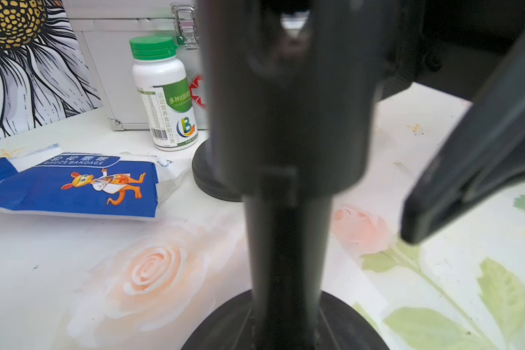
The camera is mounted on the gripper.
Q1. Estimate the gripper-frame move that brings the fingertips to the green cap at [154, 46]. I need it in centimetres.
A1. left by 12.9 centimeters; up by 7.8 centimeters; forward by 21.8 centimeters

Q2. Is the gripper going to be short of the blue gauze packet at [49, 182] even after moving 7.8 centimeters in the direction it points? (Y/N)
A2. Y

Q3. Is the blue gauze packet at [49, 182] right of the gripper or left of it?
A3. left

